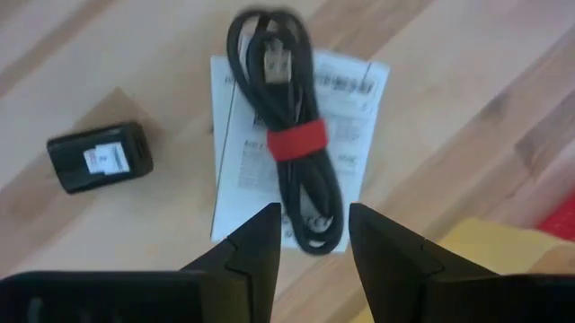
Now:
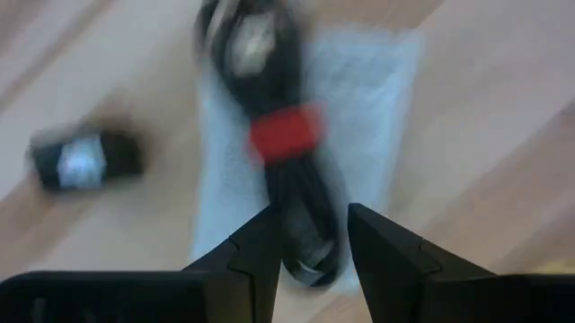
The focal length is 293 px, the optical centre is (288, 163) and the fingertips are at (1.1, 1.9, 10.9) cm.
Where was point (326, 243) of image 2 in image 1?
[327, 220]
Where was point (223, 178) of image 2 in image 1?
[239, 172]
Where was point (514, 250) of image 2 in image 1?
[446, 212]
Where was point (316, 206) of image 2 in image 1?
[323, 192]
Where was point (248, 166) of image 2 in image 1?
[262, 161]
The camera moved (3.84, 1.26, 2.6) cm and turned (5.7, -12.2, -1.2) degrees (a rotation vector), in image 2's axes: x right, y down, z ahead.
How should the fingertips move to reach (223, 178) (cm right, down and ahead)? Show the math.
Match in image 1: (239, 172)
Lens distortion: small
Corrected for the turn = (239, 172) rotated by (-5.7, 12.2, 1.2) degrees = (301, 201)
Disparity in x = 301 − 223 = 78 px
Pixels from centre = 301 − 288 = 13 px
Depth = (focal length × move right − pixels from centre × move ahead) ÷ disparity = (293 × 3.84 − 13 × 2.6) ÷ 78 = (1125.12 − 33.8) ÷ 78 = 1091.32 ÷ 78 = 14.0 cm
Right of the camera = (x − centre x) × depth ÷ focal length = (223 − 288) × 14.0 ÷ 293 = -3.1 cm
Down from the camera = (y − centre y) × depth ÷ focal length = (178 − 163) × 14.0 ÷ 293 = 0.7 cm
Offset = (right, down, depth) − fingertips = (-3.1, 0.7, 14.0) − (1.1, 1.9, 10.9) = (-4.2, -1.2, 3.1) cm
Between the fingers? no
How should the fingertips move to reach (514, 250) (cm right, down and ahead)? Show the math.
Match in image 1: (446, 212)
Lens distortion: small
Corrected for the turn = (446, 212) rotated by (-5.7, 12.2, 1.2) degrees = (543, 258)
Disparity in x = 543 − 514 = 29 px
Pixels from centre = 543 − 288 = 255 px
Depth = (focal length × move right − pixels from centre × move ahead) ÷ disparity = (293 × 3.84 − 255 × 2.6) ÷ 29 = (1125.12 − 663) ÷ 29 = 462.12 ÷ 29 = 15.9 cm
Right of the camera ≈ 12.4 cm
Down from the camera ≈ 4.8 cm
Offset = (right, down, depth) − fingertips = (12.4, 4.8, 15.9) − (1.1, 1.9, 10.9) = (11.3, 2.9, 5.0) cm
Between the fingers? no
